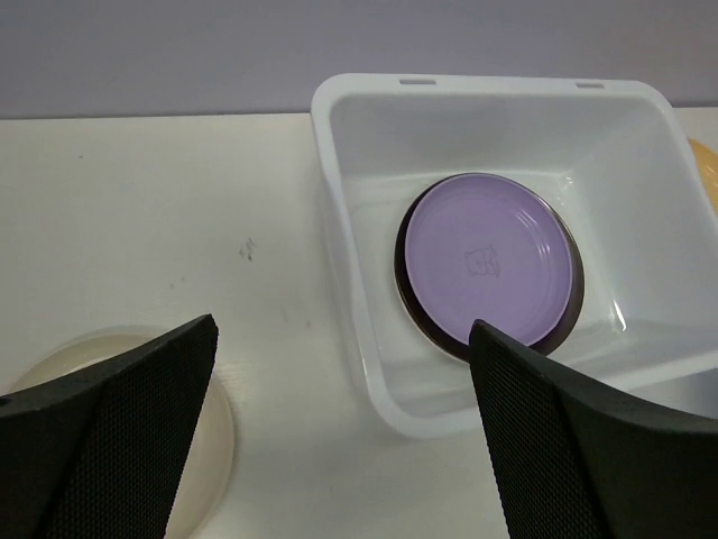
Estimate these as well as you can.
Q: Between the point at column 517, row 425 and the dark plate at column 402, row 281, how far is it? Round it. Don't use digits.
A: Thirty-five centimetres.
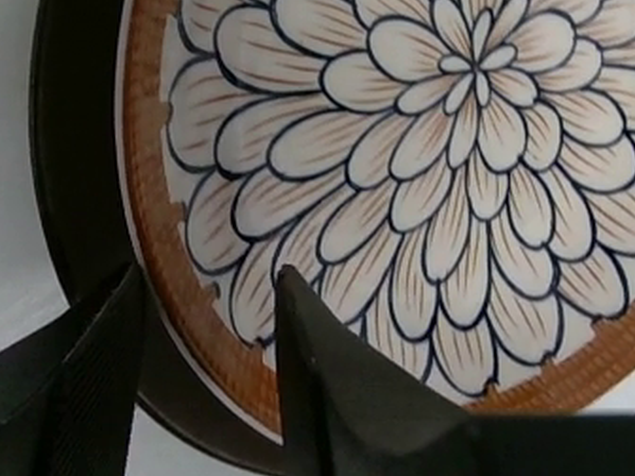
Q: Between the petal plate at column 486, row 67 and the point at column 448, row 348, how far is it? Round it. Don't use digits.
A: Eight centimetres.
